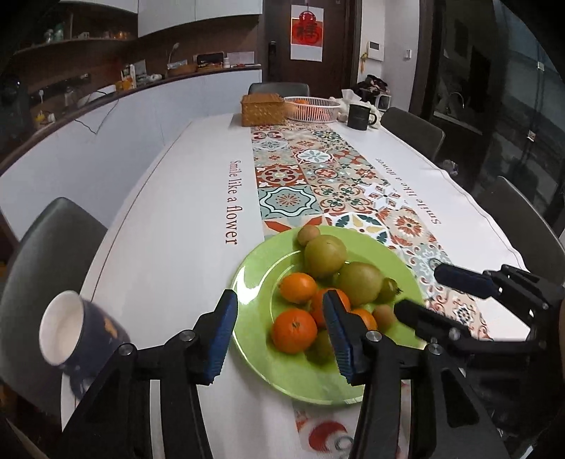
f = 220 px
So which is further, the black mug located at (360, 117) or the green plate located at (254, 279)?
the black mug
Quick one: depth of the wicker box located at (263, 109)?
approx. 67.1cm
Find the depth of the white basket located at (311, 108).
approx. 70.2cm
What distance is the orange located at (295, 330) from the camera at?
approx. 17.5cm
